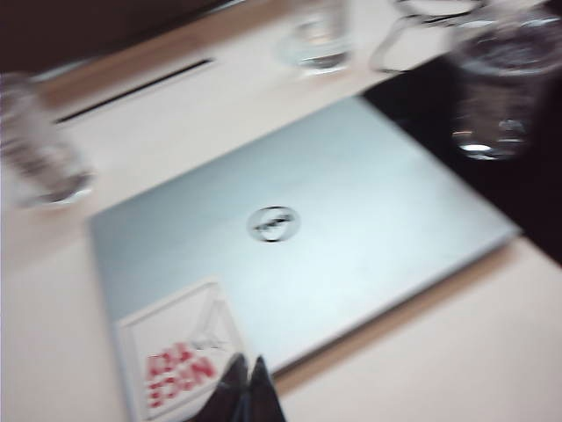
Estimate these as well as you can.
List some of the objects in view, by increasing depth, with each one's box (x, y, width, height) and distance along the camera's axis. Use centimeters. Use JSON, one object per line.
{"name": "clear drinking glass", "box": [449, 0, 113, 160], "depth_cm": 31.4}
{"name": "silver laptop", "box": [91, 98, 427, 273], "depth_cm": 35.1}
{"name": "clear drinking glass", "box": [0, 73, 93, 133], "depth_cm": 41.9}
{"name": "black mat", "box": [364, 57, 198, 208], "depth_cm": 45.5}
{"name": "clear drinking glass", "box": [285, 0, 65, 73], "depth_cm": 49.1}
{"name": "black cable", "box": [369, 0, 120, 74], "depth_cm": 58.1}

